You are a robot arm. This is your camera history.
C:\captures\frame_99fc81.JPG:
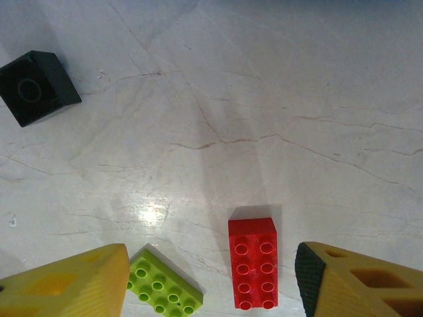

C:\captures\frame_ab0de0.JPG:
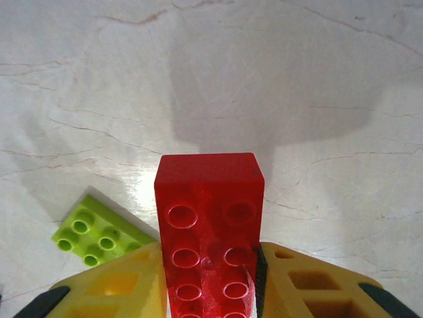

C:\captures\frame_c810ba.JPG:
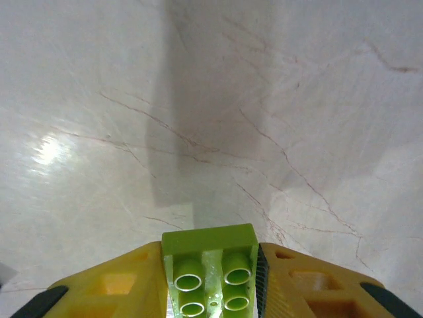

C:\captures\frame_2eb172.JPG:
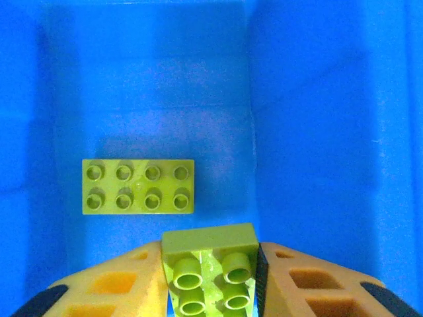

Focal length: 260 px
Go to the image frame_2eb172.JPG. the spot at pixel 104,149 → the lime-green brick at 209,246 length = 11 centimetres
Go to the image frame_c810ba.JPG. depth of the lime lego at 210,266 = 8 centimetres
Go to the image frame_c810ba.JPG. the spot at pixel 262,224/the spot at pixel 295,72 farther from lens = the spot at pixel 262,224
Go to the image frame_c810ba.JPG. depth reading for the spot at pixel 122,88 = 9 centimetres
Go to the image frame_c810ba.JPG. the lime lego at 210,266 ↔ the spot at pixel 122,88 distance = 7 centimetres
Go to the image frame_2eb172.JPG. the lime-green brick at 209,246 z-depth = 8 centimetres
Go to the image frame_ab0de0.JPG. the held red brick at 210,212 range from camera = 8 centimetres
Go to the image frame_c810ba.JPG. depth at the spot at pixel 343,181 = 12 centimetres
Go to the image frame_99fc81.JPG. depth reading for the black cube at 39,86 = 14 centimetres
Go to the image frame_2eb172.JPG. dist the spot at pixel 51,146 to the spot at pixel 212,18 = 13 centimetres
